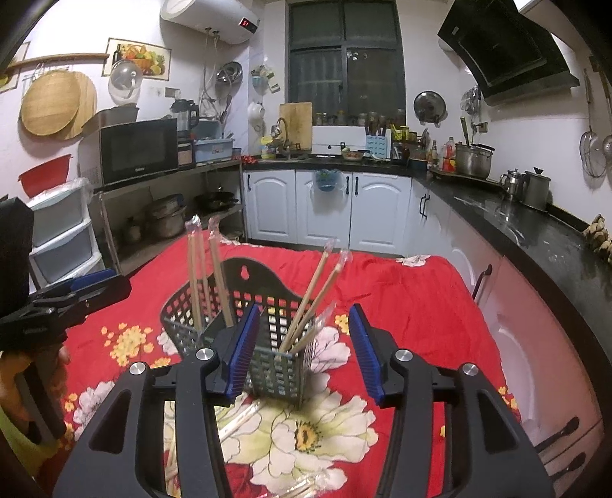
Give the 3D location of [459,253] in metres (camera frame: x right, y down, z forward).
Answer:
(0.466, 0.007, 0.591)

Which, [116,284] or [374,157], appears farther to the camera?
[374,157]

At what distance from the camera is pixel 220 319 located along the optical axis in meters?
0.255

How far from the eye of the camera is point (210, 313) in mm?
291

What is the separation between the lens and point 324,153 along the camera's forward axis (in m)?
2.027

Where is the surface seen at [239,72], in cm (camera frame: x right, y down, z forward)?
(-55.7, -154.8, 154.1)

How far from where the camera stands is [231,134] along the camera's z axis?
4.952 ft

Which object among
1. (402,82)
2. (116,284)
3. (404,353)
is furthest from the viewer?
(402,82)

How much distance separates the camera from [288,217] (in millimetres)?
1791

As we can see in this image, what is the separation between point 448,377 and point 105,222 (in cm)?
109.7

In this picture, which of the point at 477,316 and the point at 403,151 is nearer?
the point at 477,316

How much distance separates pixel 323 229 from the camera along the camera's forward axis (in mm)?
1759

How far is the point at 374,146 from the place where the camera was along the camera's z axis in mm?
1837

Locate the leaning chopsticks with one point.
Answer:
(304, 314)

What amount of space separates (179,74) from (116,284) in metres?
1.886

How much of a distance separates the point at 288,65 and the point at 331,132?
88.1 centimetres

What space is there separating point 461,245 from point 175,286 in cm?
77.1

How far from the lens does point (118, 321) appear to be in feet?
1.138
